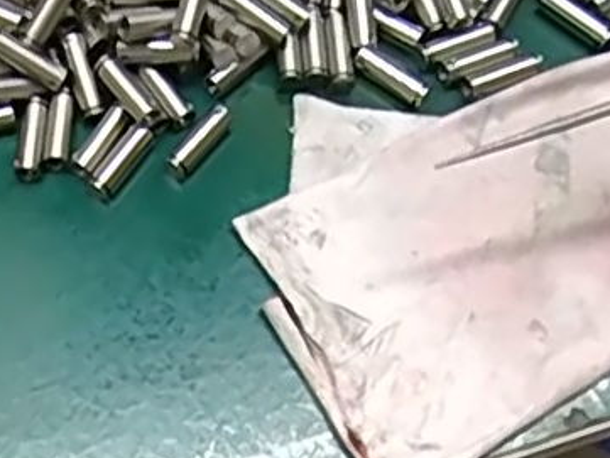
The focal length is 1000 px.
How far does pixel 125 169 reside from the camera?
28.7 cm

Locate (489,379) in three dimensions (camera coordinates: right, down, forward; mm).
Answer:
(48, 39, 269)

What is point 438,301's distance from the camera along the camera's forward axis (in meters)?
0.28

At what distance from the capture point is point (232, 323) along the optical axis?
10.70 inches

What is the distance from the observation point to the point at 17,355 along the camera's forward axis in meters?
0.26

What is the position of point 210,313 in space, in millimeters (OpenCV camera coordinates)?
(-26, 23, 272)

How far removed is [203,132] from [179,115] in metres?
0.01

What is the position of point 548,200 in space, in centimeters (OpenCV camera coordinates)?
(6.9, -0.8, 29.7)

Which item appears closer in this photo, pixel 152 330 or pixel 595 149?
pixel 152 330

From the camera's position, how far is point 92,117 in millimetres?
295

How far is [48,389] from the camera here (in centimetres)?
26.0

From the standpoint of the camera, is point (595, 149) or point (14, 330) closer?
point (14, 330)

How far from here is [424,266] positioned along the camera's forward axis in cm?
28.3

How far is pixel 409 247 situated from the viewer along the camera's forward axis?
28.7 cm

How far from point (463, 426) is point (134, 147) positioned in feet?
0.39

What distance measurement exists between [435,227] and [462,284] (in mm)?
19

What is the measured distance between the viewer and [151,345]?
0.27m

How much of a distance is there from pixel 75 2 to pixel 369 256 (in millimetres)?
113

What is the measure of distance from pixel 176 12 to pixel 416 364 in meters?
0.12

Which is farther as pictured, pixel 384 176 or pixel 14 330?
pixel 384 176
